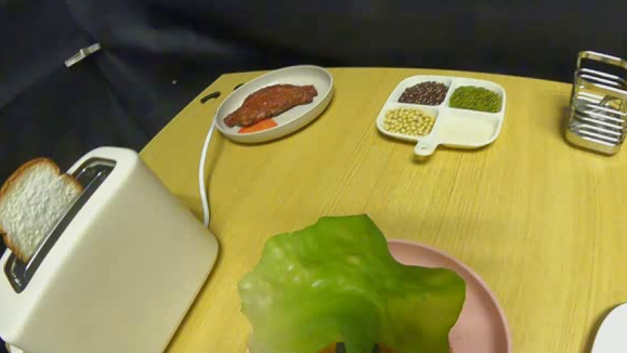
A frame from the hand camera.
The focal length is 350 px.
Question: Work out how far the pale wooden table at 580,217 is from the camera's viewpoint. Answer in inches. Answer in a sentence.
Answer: Along the camera's viewing axis, the pale wooden table at 580,217 is 11.1 inches out.

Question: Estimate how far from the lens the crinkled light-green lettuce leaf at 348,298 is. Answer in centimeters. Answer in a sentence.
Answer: The estimated depth of the crinkled light-green lettuce leaf at 348,298 from the camera is 14.5 centimeters.

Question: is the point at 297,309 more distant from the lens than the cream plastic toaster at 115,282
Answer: no

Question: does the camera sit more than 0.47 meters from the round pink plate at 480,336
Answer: no

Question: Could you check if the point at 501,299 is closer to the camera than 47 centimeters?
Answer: yes

